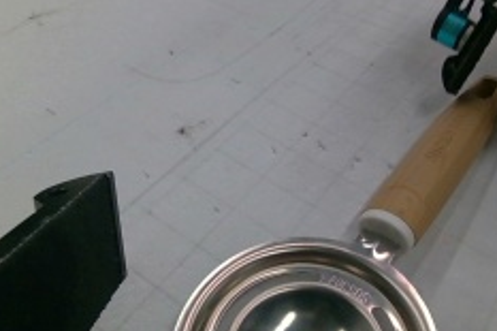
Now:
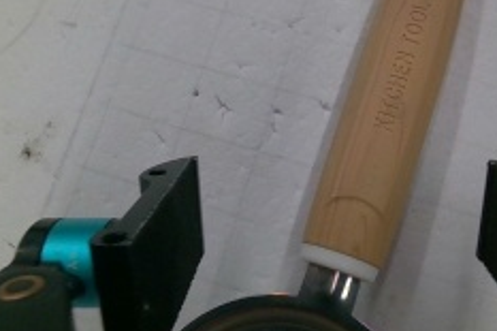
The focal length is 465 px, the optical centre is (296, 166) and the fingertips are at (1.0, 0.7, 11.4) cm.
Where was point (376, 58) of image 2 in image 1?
[433, 132]
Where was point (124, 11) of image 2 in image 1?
[273, 85]
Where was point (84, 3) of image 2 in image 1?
[249, 75]
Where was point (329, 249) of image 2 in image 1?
[382, 210]
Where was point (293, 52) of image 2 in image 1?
[376, 133]
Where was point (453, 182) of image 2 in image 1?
[475, 232]
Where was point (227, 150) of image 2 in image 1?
[317, 169]
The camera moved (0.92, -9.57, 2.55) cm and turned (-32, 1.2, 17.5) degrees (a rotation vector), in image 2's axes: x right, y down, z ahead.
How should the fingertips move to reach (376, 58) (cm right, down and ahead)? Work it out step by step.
In image 1: (433, 132)
Lens distortion: small
Corrected for the turn = (433, 132) rotated by (32, -1.2, -17.5) degrees = (389, -223)
Parallax in y = -223 - 58 = -281 px
Pixels from centre = -223 - 166 = -389 px
Depth = (focal length * move down - pixels from centre * move ahead) / parallax = (465 * (-9.57) - (-389) * 2.55) / (-281) = (-4450.05 - (-991.95)) / (-281) = -3458.1 / (-281) = 12.3 cm
Right of the camera = (x - centre x) * depth / focal length = (376 - 296) * 12.3 / 465 = 2.1 cm
Down from the camera = (y - centre y) * depth / focal length = (58 - 166) * 12.3 / 465 = -2.9 cm
From the fingertips = (right, down, depth) - fingertips = (2.1, -2.9, 12.3) - (1.0, 0.7, 11.4) = (1.1, -3.6, 0.9) cm
Would closing now pinch that exact spot? no
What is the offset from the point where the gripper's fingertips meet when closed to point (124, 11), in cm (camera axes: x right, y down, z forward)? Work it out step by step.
In image 1: (273, 85)
Lens distortion: small
Corrected for the turn = (273, 85) rotated by (32, -1.2, -17.5) degrees = (175, -228)
Parallax in y = -228 - 11 = -239 px
Pixels from centre = -228 - 166 = -394 px
Depth = (focal length * move down - pixels from centre * move ahead) / parallax = (465 * (-9.57) - (-394) * 2.55) / (-239) = (-4450.05 - (-1004.7)) / (-239) = -3445.35 / (-239) = 14.4 cm
Right of the camera = (x - centre x) * depth / focal length = (124 - 296) * 14.4 / 465 = -5.3 cm
Down from the camera = (y - centre y) * depth / focal length = (11 - 166) * 14.4 / 465 = -4.8 cm
From the fingertips = (right, down, depth) - fingertips = (-5.3, -4.8, 14.4) - (1.0, 0.7, 11.4) = (-6.3, -5.5, 3.0) cm
Would closing now pinch that exact spot? no
